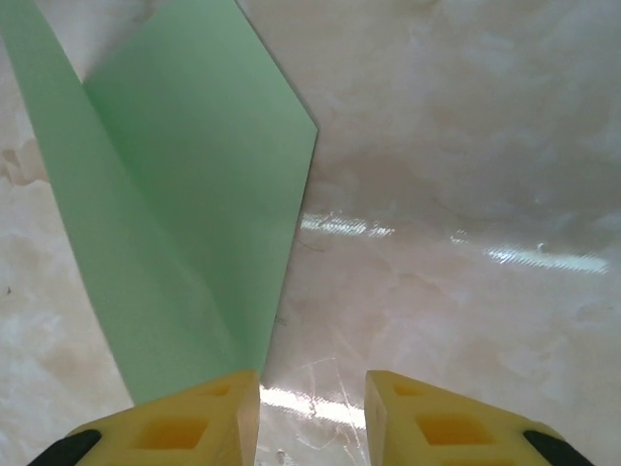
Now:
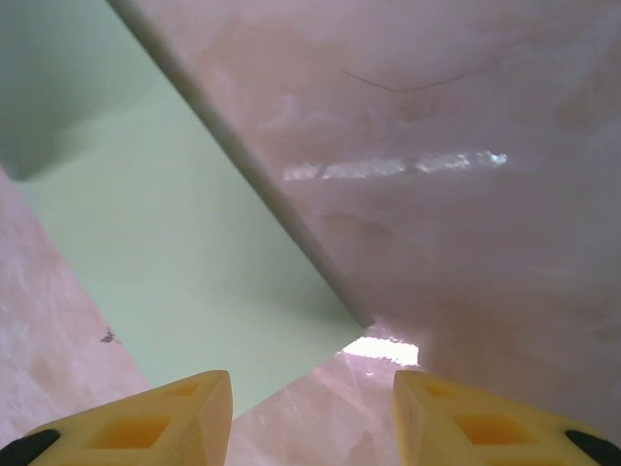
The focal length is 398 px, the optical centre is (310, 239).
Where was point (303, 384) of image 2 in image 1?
[352, 379]
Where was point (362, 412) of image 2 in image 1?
hidden
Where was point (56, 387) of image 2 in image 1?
[76, 378]
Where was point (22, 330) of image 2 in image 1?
[49, 321]
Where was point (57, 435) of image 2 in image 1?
on the gripper
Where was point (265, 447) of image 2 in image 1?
[307, 425]
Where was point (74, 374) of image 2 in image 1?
[108, 366]
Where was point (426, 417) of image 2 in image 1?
on the gripper
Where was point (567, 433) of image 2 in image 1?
on the gripper
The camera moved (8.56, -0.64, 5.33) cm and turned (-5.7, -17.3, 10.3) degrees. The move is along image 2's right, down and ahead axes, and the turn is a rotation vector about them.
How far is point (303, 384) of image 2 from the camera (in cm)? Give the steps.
Same point in image 1: (352, 379)
Lens distortion: small
With the camera's turn undone = (352, 379) rotated by (5.7, 17.3, -10.3) degrees = (501, 325)
Parallax in x = 501 - 303 = 198 px
Pixels from centre = 501 - 310 = 191 px
Depth = (focal length × move right - pixels from centre × move ahead) / parallax = (398 × 8.56 - 191 × 5.33) / 198 = (3406.88 - 1018.03) / 198 = 2388.85 / 198 = 12.1 cm
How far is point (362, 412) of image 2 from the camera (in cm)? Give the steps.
Same point in image 1: hidden, so can't triangulate
Depth ≈ 11.2 cm
